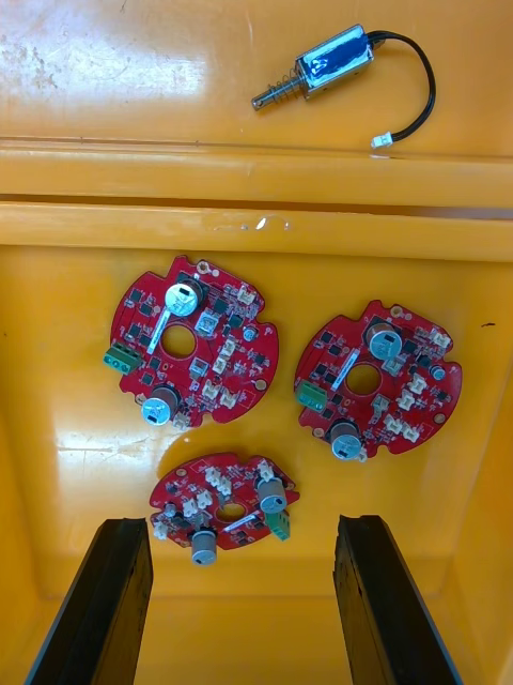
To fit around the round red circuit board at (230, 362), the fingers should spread 0.09 meters.
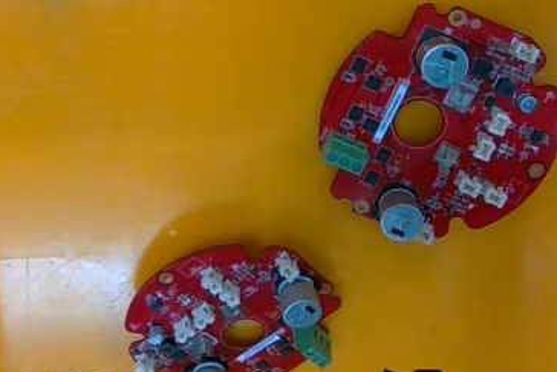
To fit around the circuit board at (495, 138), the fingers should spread 0.09 meters.
